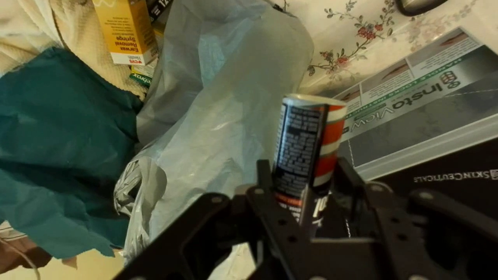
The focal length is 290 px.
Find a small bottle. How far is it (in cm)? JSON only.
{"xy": [299, 136], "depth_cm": 14.2}
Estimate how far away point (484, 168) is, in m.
0.301
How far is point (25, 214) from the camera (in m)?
0.357
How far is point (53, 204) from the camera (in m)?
0.352
